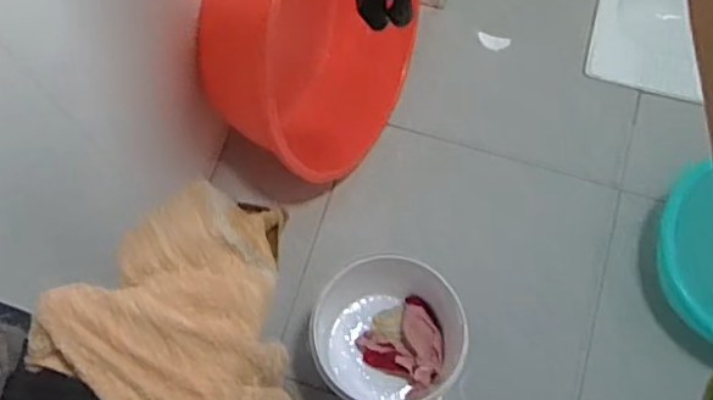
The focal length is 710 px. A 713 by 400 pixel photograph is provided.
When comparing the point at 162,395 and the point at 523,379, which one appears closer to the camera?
the point at 162,395

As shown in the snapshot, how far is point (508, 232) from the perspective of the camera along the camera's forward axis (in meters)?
1.49

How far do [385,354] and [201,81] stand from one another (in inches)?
25.75

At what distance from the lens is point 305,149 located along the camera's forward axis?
164.2cm

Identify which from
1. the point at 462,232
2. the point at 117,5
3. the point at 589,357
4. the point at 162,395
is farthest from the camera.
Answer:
the point at 462,232

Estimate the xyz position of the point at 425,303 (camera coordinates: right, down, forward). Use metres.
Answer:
(0.139, 0.206, 1.425)

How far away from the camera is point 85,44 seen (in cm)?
90.9

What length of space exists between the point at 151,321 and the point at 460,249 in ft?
3.78

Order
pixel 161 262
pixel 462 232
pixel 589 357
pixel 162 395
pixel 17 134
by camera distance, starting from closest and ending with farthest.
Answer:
pixel 162 395 → pixel 161 262 → pixel 17 134 → pixel 589 357 → pixel 462 232

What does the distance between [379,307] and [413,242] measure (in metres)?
0.21

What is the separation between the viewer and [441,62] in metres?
2.02

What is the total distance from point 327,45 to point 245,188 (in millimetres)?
384

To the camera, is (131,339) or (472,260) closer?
(131,339)

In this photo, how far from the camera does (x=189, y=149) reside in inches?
48.18

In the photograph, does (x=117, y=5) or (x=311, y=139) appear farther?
(x=311, y=139)

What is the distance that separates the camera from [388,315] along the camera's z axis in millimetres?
1478

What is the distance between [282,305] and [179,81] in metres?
0.55

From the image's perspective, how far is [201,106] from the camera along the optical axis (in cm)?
125.3

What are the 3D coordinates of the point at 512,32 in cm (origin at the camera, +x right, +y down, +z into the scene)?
(40.8, -43.9, 186.7)

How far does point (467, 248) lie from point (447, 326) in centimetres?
18.6

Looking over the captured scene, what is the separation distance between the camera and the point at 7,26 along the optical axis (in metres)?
0.76

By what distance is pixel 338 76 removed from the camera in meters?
1.61

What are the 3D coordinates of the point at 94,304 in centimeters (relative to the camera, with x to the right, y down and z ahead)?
(-17.4, 6.9, 46.2)
